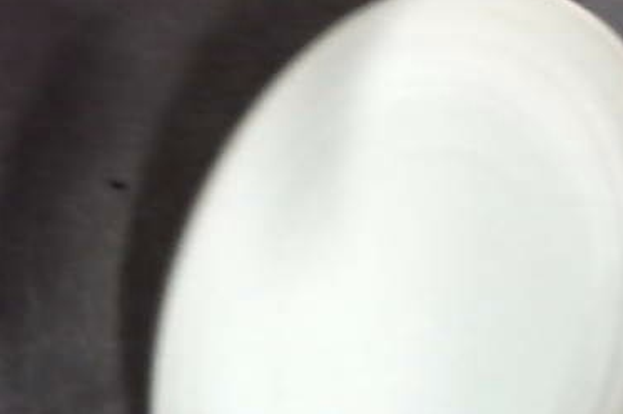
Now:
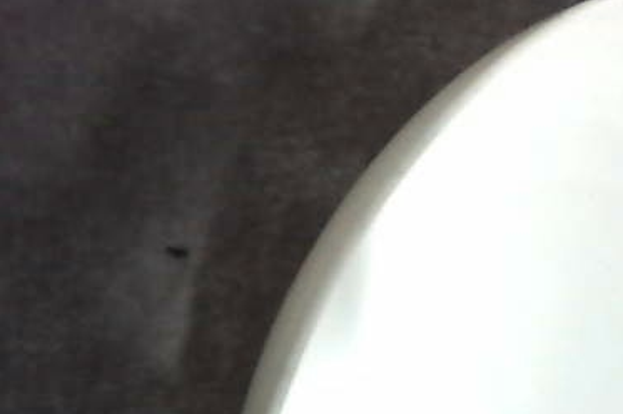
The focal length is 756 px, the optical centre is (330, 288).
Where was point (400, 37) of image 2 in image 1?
[286, 30]
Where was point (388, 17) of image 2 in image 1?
[275, 15]
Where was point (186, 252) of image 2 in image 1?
[125, 186]
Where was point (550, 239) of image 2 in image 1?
[433, 193]
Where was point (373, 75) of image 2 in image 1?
[267, 58]
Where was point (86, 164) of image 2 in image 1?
[46, 114]
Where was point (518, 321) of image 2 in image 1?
[412, 260]
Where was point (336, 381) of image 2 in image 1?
[254, 296]
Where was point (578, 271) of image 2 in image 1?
[463, 222]
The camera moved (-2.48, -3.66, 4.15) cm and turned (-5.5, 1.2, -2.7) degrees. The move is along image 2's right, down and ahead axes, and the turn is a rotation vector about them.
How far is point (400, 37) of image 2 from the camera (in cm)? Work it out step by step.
In image 1: (286, 30)
Lens distortion: small
Corrected for the turn = (286, 30) rotated by (5.5, -1.2, 2.7) degrees = (283, -57)
Disparity in x = 283 - 400 = -117 px
Pixels from centre = 283 - 330 = -47 px
Depth = (focal length · move right - pixels from centre · move ahead) / disparity = (756 · (-2.48) - (-47) · 4.15) / (-117) = (-1874.88 - (-195.05)) / (-117) = -1679.83 / (-117) = 14.4 cm
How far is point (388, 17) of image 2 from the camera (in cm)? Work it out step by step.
In image 1: (275, 15)
Lens distortion: small
Corrected for the turn = (275, 15) rotated by (5.5, -1.2, 2.7) degrees = (272, -74)
Disparity in x = 272 - 388 = -116 px
Pixels from centre = 272 - 330 = -58 px
Depth = (focal length · move right - pixels from centre · move ahead) / disparity = (756 · (-2.48) - (-58) · 4.15) / (-116) = (-1874.88 - (-240.7)) / (-116) = -1634.18 / (-116) = 14.1 cm
